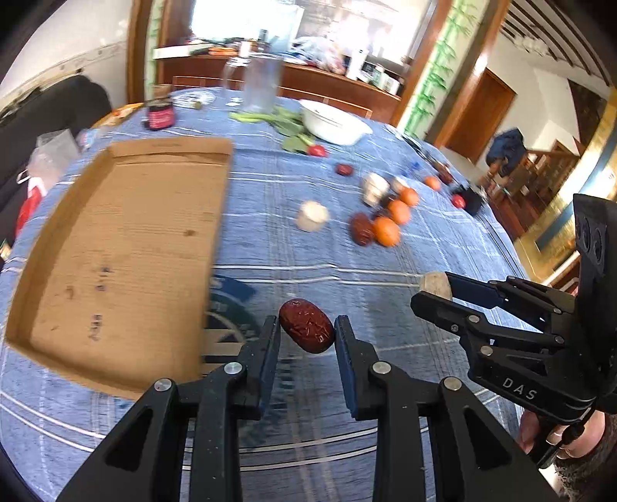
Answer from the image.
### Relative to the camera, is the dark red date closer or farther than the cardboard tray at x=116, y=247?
closer

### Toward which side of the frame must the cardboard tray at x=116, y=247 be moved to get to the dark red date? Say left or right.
right

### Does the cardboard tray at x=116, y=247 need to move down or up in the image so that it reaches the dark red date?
down

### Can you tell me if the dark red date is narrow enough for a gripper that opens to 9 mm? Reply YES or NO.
NO

